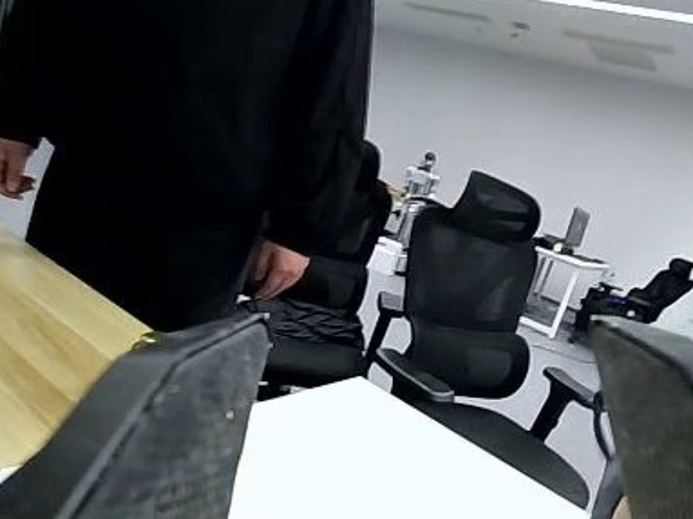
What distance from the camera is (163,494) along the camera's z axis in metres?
0.07

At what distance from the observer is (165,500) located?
0.221 ft

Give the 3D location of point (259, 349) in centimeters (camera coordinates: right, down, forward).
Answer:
(-1.5, 1.6, 9.7)

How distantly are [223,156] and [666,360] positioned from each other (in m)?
0.84

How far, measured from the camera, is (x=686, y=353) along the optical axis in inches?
2.67

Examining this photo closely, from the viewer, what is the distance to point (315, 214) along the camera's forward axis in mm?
892

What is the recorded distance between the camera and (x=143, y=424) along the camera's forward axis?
0.209 ft

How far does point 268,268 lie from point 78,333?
1.035 feet

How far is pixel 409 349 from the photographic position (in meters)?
1.39

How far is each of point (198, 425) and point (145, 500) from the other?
0.01 metres

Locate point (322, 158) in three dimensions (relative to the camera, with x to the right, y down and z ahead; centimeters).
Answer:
(-3.4, -15.7, 86.5)

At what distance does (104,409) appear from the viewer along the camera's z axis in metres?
0.07

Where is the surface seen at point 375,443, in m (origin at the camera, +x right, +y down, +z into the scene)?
(0.034, 0.216, 0.631)

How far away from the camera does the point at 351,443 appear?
0.62 metres

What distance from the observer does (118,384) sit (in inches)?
2.70
